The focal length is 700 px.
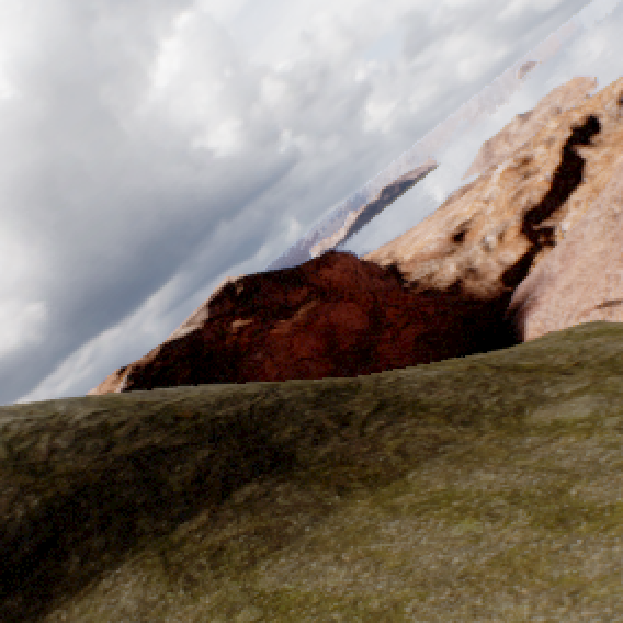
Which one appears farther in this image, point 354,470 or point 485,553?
point 354,470

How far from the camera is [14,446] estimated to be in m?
14.8

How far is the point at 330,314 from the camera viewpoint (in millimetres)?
32127

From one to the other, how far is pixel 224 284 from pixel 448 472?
21032 millimetres

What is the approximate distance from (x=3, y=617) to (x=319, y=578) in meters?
5.32

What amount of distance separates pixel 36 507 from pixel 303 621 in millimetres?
6610

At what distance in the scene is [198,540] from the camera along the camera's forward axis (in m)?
11.3

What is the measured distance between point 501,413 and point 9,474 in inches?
392

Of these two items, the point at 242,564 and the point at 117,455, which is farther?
the point at 117,455

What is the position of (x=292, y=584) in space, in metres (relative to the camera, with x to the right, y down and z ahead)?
(-0.29, 3.82, 9.49)

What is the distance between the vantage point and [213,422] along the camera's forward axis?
49.1ft

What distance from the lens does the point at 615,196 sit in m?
29.6

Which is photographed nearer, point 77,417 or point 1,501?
point 1,501

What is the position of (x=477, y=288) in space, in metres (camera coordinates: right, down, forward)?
(8.32, -1.01, 37.14)

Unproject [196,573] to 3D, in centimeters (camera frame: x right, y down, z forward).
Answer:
(-180, 407, 1043)

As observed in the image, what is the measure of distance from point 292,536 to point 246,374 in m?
16.9

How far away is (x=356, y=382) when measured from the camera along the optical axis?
17.1 metres

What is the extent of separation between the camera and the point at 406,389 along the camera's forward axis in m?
16.1

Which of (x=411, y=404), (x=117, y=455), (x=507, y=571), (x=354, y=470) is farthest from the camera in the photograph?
(x=411, y=404)

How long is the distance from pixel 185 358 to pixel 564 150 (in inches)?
1253

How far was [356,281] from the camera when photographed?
34877 mm

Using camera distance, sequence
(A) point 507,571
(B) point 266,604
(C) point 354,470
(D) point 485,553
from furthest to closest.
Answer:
(C) point 354,470 > (B) point 266,604 > (D) point 485,553 > (A) point 507,571

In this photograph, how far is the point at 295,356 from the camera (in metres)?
29.0
